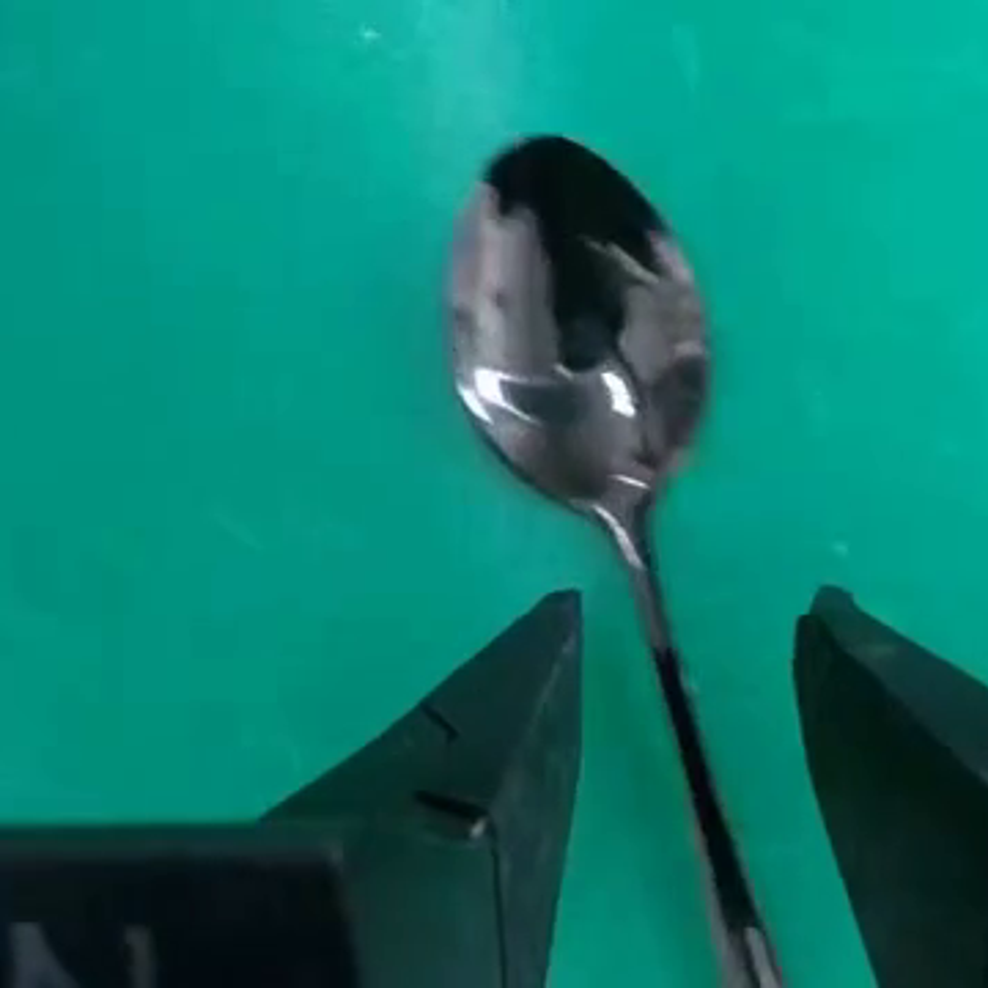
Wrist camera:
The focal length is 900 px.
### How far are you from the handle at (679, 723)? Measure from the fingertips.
Roughly 1.0 inches.

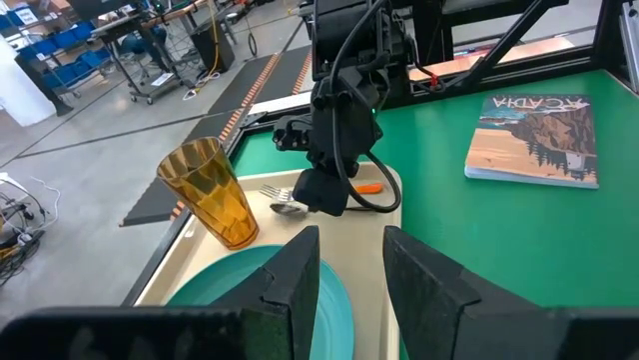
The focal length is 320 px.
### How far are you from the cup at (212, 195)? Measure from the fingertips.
Roughly 14.5 inches.

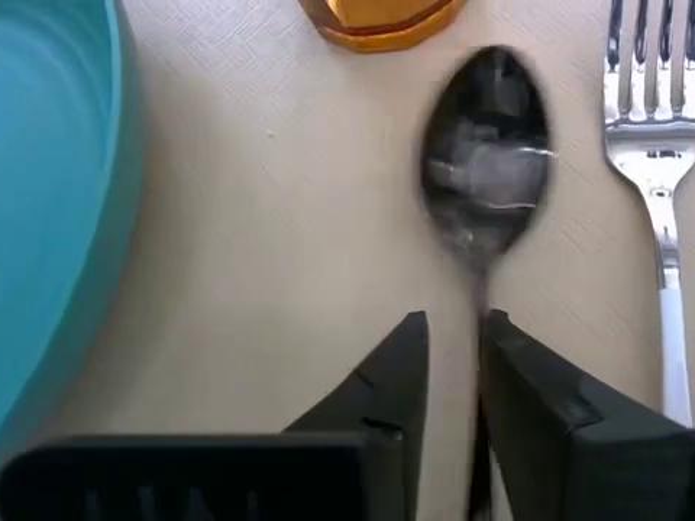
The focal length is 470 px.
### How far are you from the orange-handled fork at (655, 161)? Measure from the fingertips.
Roughly 2.9 inches.

